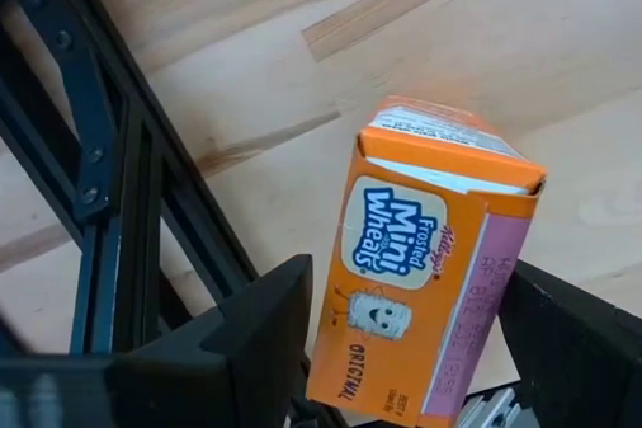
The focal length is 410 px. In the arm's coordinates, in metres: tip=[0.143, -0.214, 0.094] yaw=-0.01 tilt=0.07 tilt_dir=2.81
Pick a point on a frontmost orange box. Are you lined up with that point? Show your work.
Frontmost orange box: pixel (442, 187)
Where the gripper would land: (408, 274)
Error right in the picture ≈ 0.007 m
Error up in the picture ≈ 0.027 m
Picture right, in the arm's axes = (cos(yaw), sin(yaw)) = (cos(-0.01), sin(-0.01)) = (1.000, -0.010)
Picture up, in the arm's axes = (-sin(yaw), cos(yaw)) = (0.010, 1.000)
Move = error right × picture right + error up × picture up = 0.007 × (1.000, -0.010) + 0.027 × (0.010, 1.000) = (0.007, 0.027) m
New position = tip + move = (0.143, -0.214) + (0.007, 0.027) = (0.150, -0.187) m
Length of the move = √(0.007² + 0.027²) = 0.028 m
Lined up (within 0.02 m)? 0.028 ≥ 0.02, so no
